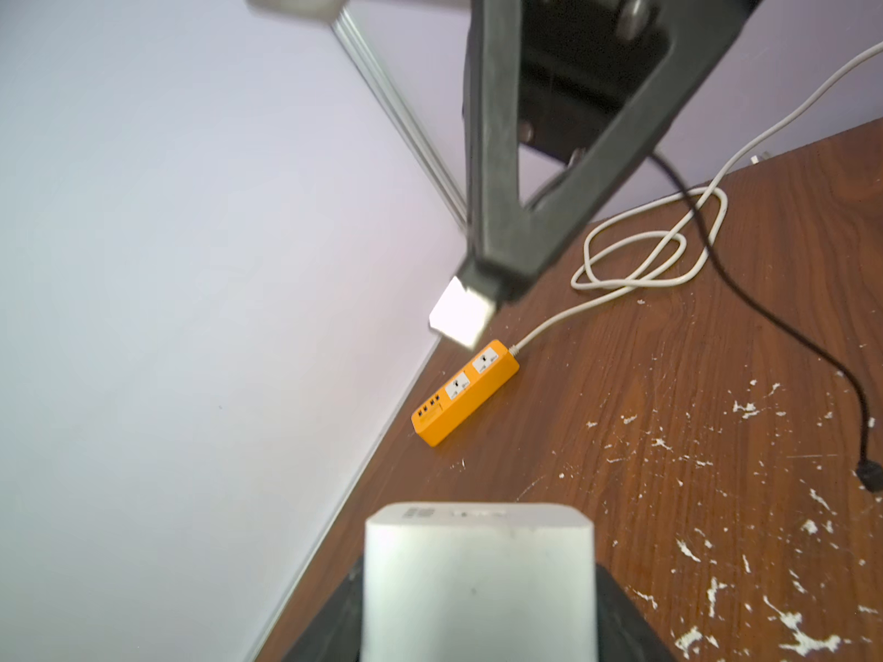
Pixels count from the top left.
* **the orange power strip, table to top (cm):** 3.3
